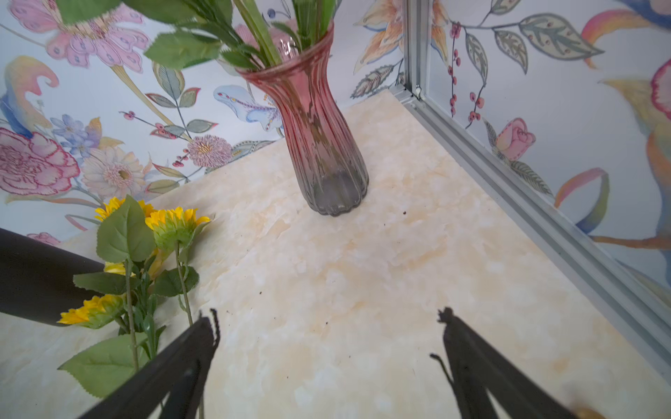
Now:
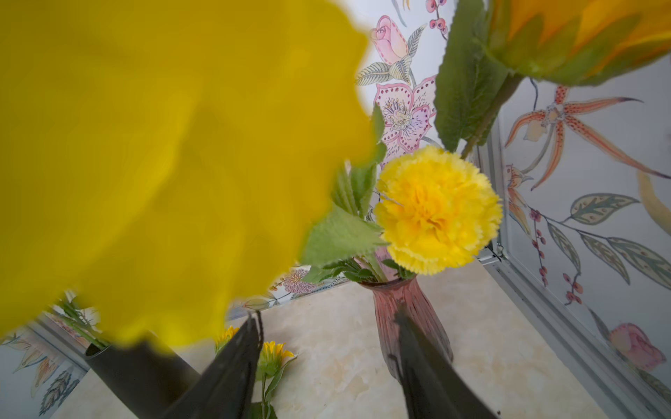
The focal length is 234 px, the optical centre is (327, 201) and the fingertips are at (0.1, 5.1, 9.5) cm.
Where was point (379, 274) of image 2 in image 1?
[270, 48]
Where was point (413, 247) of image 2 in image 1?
out of view
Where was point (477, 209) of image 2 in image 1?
out of view
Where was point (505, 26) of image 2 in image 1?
out of view
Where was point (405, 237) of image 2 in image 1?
out of view
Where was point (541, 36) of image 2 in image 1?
out of view
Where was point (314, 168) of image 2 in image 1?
out of view
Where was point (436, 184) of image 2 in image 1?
out of view
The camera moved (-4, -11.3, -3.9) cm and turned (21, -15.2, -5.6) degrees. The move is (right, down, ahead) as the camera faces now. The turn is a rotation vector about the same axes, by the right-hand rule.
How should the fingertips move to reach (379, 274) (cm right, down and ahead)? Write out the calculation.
Same point in image 1: (270, 48)
Lens distortion: small, but non-square pixels can throw off triangulation
Estimated depth ≈ 25.4 cm
Right of the camera ≈ 5.6 cm
Down from the camera ≈ 7.4 cm
Offset = (right, down, depth) - fingertips = (5.6, 7.4, 25.4) - (0.1, 5.1, 9.5) = (5.5, 2.3, 15.9) cm
If I closed now, would that point be between the fingertips? no
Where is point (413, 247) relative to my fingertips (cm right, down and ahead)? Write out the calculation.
Same point in image 1: out of view, so can't triangulate
Estimated depth ≈ 12.7 cm
Right of the camera ≈ 4.6 cm
Down from the camera ≈ 2.3 cm
Offset = (right, down, depth) - fingertips = (4.6, 2.3, 12.7) - (0.1, 5.1, 9.5) = (4.5, -2.8, 3.2) cm
If I closed now, would that point be between the fingertips? no
